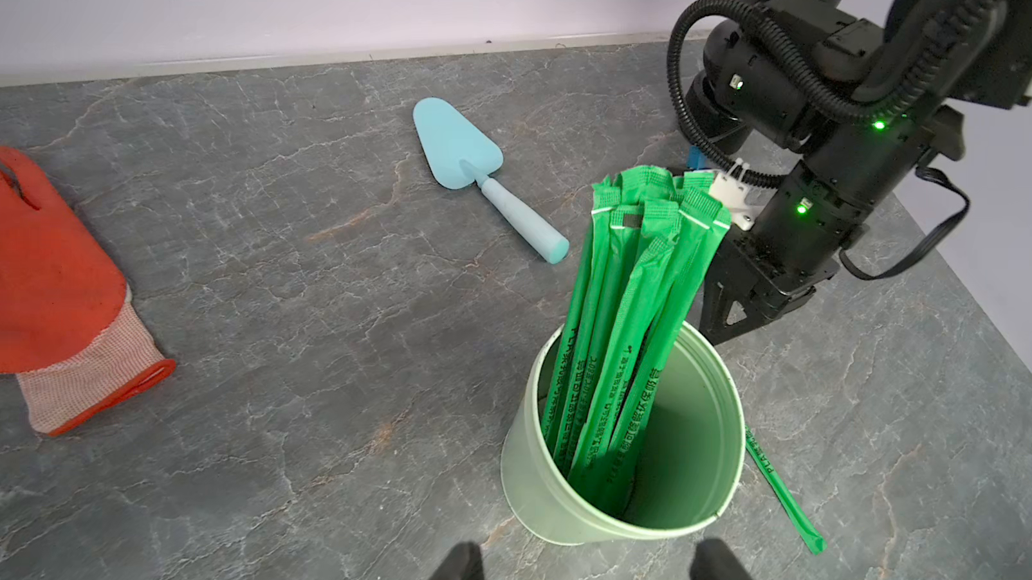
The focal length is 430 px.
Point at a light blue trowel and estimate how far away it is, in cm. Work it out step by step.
Pixel: (462, 155)
Edges: (413, 115), (567, 250)
Size in pixels = sqrt((567 - 413)**2 + (250 - 115)**2) = 205 px
Actual size ~ 19.5 cm
Distance = focal length * actual size / size in pixels = 430 * 19.5 / 205 = 40.9 cm
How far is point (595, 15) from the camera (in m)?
0.576
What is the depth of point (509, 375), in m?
0.354
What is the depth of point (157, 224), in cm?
33.4
